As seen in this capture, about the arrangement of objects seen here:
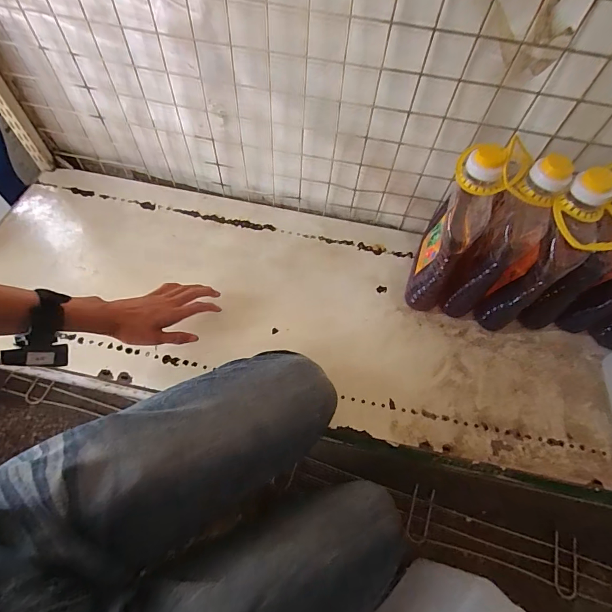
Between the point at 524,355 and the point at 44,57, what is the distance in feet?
3.125

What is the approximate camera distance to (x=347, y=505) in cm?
46.8

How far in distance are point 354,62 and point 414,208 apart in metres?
0.297

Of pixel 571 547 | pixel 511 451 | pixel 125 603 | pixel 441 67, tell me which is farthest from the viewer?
pixel 571 547

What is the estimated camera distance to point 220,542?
411 millimetres

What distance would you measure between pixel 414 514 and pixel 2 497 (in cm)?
60.3

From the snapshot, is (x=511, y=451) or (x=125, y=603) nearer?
(x=125, y=603)

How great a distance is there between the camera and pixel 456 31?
46.5cm

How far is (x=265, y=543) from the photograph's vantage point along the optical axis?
0.418 metres

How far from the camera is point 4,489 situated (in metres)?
0.355

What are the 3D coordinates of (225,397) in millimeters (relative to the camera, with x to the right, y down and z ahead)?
(-90, 103, 422)

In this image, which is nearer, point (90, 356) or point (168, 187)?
point (90, 356)

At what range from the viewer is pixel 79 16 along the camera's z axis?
1.859 feet

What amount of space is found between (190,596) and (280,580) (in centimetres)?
8.9

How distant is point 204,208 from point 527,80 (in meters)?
0.582

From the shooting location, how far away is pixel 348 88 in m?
0.546

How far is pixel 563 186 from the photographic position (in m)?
0.481

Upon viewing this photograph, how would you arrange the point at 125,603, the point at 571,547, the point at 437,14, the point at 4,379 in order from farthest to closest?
the point at 4,379 > the point at 571,547 > the point at 437,14 > the point at 125,603

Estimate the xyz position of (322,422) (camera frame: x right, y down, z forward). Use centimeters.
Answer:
(2.0, 14.0, 45.0)

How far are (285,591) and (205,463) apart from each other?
14.9 centimetres

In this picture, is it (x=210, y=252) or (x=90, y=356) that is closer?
(x=90, y=356)

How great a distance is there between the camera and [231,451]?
0.401m

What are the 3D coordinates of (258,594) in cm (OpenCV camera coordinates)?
(-4.7, 28.9, 37.4)
